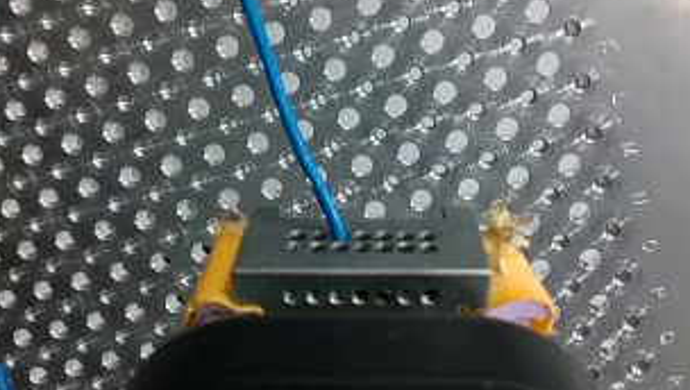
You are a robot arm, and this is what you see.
1. is the camera less than 11 centimeters away from the table at column 586, row 155
Write 1 for yes and 0 for no.
0
2. What's the distance from my viewpoint to pixel column 425, row 94? Round it.
27 centimeters
3. Tell me how far it is between pixel column 318, row 85 and the table at column 586, row 155. Round it.
11 centimeters
4. Next, the distance between pixel column 536, row 261 and pixel column 112, row 212. Round it.
18 centimeters
5. How far off is pixel column 457, row 207 from whoever took this picture? Round it.
28 centimeters
6. In this picture, how far from the camera is pixel column 611, row 282? Round it.
27 centimeters
7. Please tell me the depth of pixel column 536, row 261 as seen from the camera. Round it.
28 centimeters
8. Is pixel column 112, row 212 nearer than 70 centimeters to the camera or not? Write 1 for yes and 0 for no.
1
